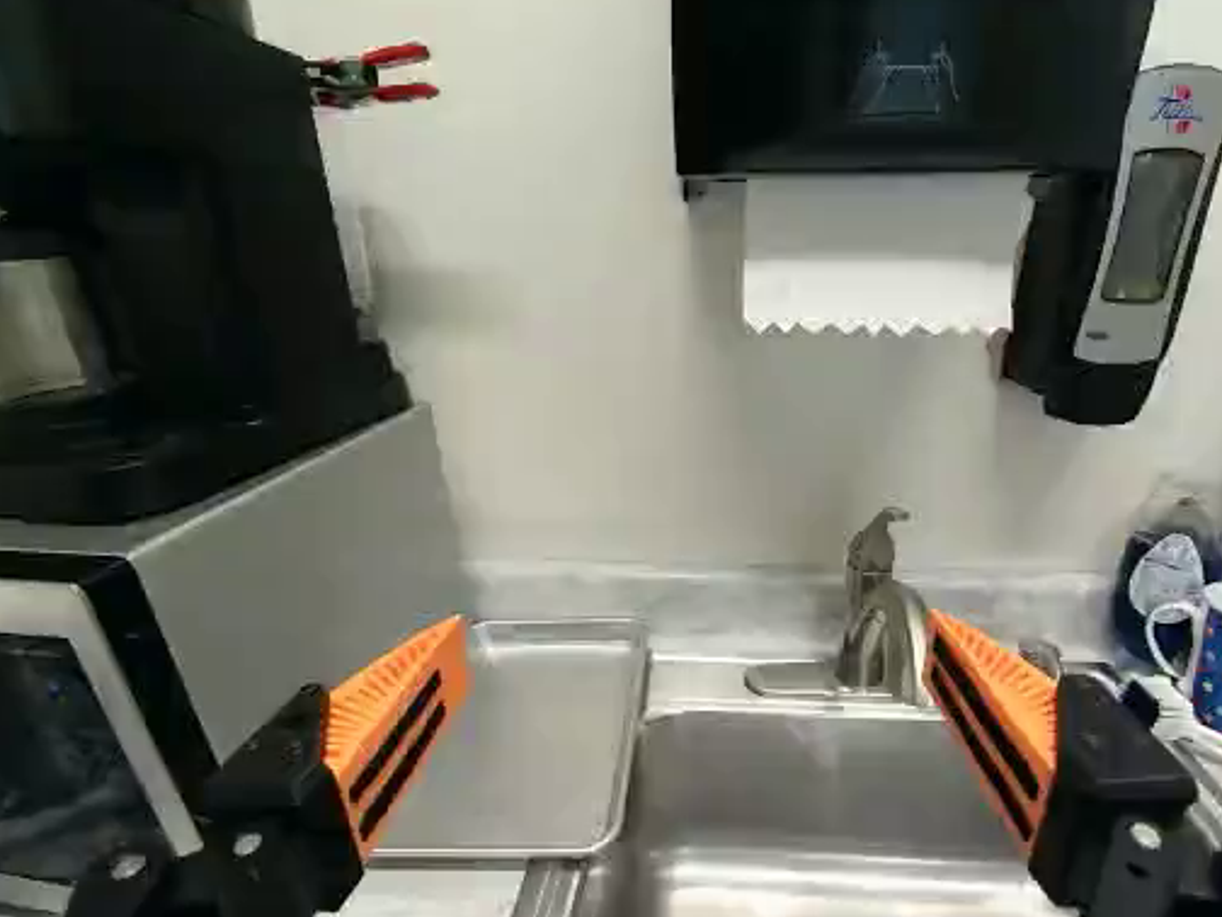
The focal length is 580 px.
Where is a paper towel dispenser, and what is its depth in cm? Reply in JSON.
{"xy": [859, 30], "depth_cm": 35.0}
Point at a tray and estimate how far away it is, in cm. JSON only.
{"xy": [527, 775], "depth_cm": 59.1}
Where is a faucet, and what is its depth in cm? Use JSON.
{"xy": [854, 678], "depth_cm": 64.9}
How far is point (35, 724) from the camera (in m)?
0.33
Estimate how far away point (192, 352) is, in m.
0.41
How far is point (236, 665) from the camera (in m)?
0.38
